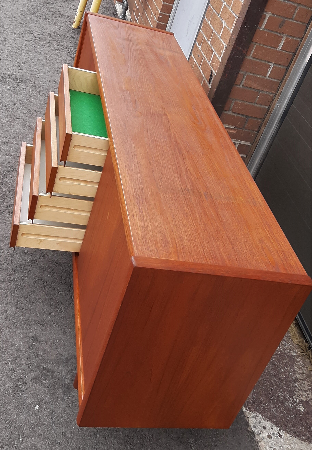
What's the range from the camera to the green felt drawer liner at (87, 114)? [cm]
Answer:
275.2cm
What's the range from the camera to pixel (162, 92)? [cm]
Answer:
270.7cm
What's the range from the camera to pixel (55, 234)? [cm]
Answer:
275.0cm
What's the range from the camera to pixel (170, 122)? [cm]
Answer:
253.1cm
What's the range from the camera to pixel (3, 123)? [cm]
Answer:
392.6cm
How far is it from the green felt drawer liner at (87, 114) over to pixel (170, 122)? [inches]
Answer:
16.6in
